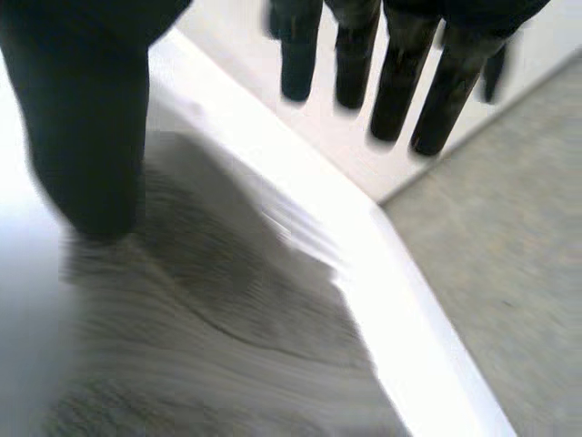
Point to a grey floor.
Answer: column 510, row 227
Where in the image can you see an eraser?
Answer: I can't see the eraser here.
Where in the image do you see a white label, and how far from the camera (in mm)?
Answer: This image doesn't seem to have a white label in it.
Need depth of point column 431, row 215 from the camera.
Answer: About 792 millimetres.
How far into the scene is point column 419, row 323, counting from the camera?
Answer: Looks like 507 millimetres.
